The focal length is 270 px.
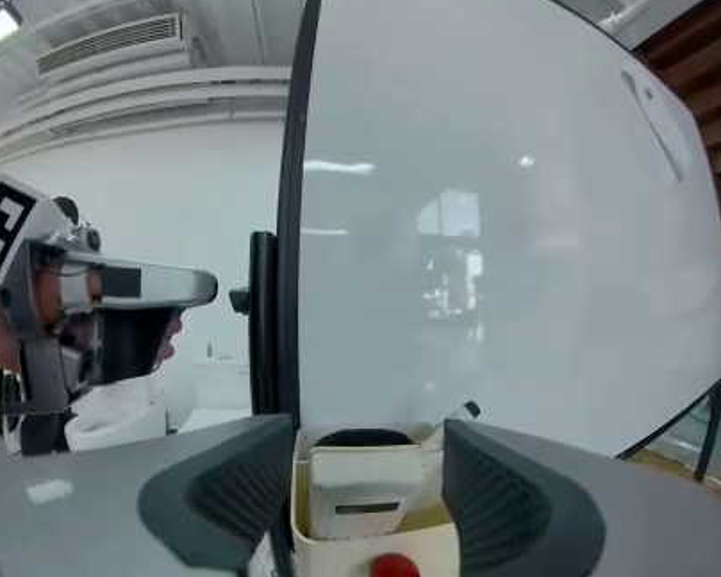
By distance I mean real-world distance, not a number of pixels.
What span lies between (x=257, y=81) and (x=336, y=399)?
2235 millimetres

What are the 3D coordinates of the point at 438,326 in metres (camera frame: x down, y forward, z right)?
(0.035, 0.244, 0.072)

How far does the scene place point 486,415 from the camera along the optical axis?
24.8 cm

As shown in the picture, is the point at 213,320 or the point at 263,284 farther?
the point at 213,320

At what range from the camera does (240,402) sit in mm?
1579

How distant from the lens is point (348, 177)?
23.7 centimetres

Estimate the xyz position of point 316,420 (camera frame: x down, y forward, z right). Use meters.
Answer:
(0.116, 0.222, -0.039)

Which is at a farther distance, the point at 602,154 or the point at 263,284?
the point at 602,154

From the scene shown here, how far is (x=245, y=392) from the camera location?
1588mm

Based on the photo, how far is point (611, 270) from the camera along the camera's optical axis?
11.38 inches

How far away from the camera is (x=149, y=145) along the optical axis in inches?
71.80

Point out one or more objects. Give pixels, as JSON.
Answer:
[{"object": "white eraser", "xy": [364, 481]}]

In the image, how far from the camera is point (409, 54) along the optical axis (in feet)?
0.83

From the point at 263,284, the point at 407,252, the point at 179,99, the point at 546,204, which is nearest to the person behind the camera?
the point at 263,284

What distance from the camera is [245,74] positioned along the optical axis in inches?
58.94

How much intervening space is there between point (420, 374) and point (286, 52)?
2.45 metres

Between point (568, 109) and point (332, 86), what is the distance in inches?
13.46

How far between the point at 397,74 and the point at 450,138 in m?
0.10
